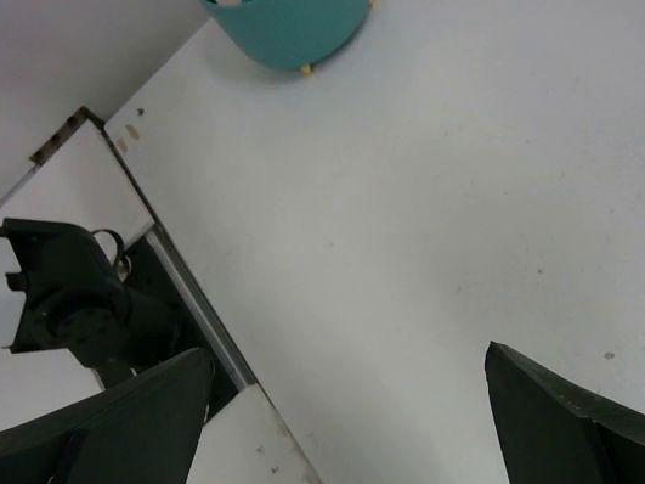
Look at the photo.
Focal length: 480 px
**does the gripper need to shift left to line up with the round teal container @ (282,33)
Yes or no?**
Yes.

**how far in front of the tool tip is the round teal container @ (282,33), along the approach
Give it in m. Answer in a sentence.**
The round teal container @ (282,33) is 0.342 metres ahead.

